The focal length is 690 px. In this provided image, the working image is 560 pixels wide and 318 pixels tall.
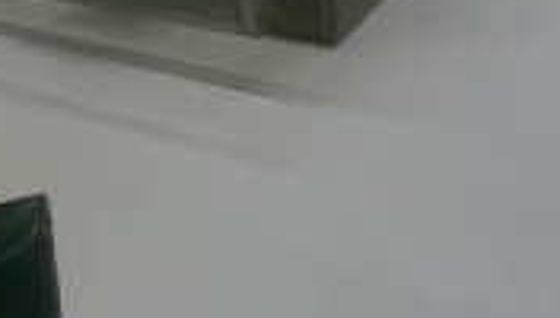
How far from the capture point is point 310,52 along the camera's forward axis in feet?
1.005

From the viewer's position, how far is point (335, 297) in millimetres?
193

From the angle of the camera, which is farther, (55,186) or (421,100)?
(421,100)

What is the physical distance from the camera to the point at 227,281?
0.201m

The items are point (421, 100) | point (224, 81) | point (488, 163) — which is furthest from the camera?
point (224, 81)

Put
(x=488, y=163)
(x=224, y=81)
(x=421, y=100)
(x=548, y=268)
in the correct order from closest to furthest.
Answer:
(x=548, y=268) < (x=488, y=163) < (x=421, y=100) < (x=224, y=81)

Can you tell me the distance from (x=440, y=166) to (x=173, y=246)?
0.093 metres

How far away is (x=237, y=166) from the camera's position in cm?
24.4

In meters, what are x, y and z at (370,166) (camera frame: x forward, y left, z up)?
(0.238, -0.032, -0.003)

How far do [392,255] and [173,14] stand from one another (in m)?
0.122

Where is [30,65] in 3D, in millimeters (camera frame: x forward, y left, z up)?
(317, 111, 42)

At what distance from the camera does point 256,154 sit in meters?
0.249

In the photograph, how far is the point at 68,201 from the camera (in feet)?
0.775

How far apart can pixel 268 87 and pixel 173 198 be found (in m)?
0.074

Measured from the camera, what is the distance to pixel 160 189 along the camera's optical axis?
9.34 inches

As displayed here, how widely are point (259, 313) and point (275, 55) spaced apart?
14.5 centimetres

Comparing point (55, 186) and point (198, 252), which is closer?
point (198, 252)

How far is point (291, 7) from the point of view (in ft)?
1.002

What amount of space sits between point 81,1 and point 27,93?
0.048 m

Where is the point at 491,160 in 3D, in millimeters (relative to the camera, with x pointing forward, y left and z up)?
(235, -74, -1)

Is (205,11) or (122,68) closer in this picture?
(205,11)

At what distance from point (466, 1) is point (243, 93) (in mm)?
129

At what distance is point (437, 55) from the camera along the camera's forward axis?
0.969 ft
